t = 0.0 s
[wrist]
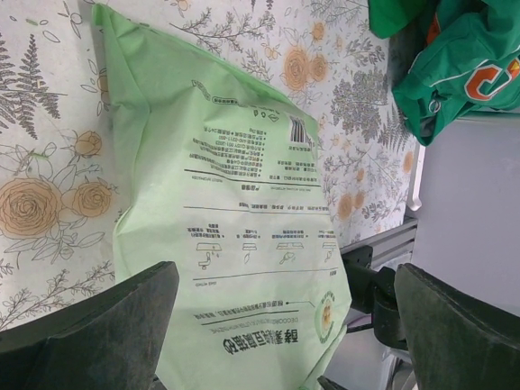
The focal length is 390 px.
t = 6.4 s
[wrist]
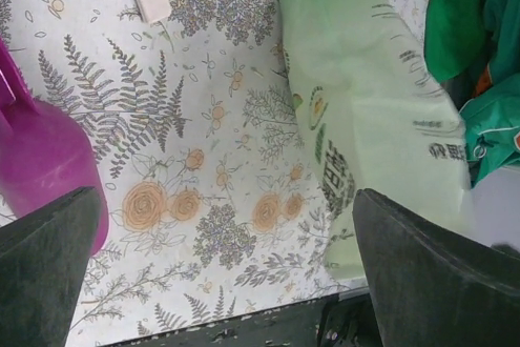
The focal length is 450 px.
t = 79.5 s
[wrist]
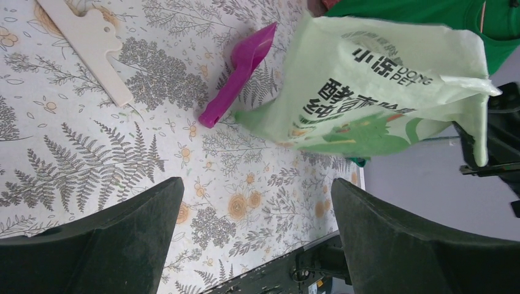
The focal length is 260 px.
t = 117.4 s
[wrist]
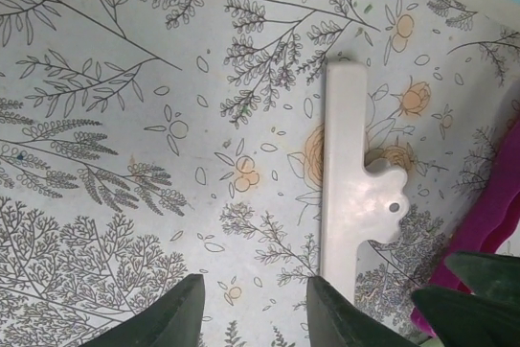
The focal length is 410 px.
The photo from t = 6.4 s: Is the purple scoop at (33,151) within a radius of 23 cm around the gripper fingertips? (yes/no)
yes

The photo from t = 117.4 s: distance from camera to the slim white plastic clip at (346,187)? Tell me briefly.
It's 21.6 cm away.

